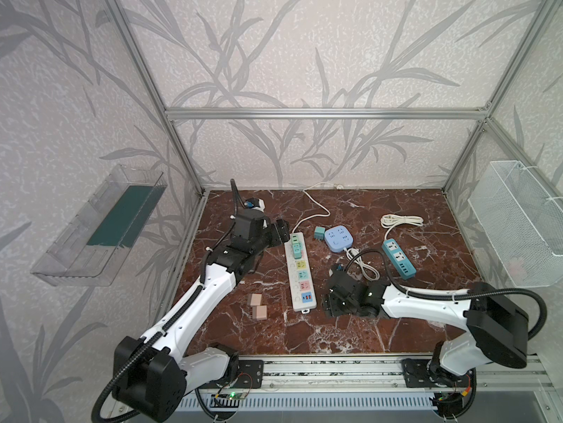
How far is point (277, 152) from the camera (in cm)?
113.2
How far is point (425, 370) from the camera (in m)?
0.760
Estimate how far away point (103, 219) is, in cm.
70.5
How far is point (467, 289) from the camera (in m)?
0.487
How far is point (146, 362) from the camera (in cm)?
45.1
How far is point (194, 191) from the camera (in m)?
1.249
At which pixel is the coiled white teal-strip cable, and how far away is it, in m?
(387, 220), 1.101 m
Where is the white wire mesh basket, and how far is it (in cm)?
(524, 242), 80.8 cm
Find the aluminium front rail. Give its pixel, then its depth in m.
(334, 374), 0.771 m
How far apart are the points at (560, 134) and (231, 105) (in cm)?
103.9
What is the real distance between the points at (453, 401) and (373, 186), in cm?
86.9
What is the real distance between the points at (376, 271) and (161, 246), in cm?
82.1
